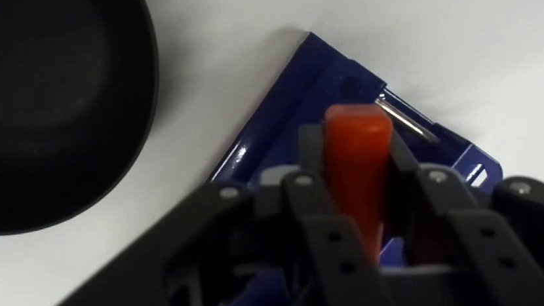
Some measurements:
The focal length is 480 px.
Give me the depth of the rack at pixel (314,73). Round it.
About 0.28 meters from the camera.
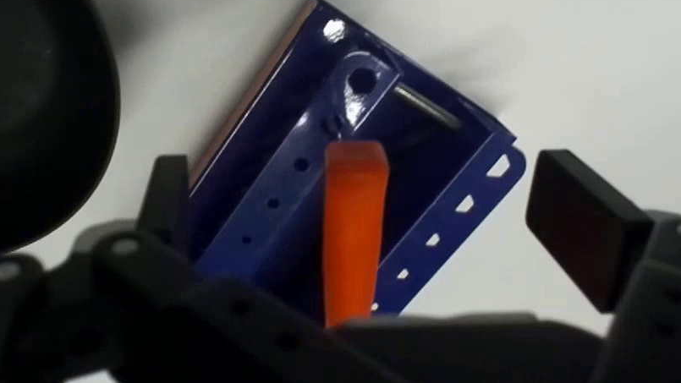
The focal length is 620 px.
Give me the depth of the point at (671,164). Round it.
About 0.36 meters from the camera.
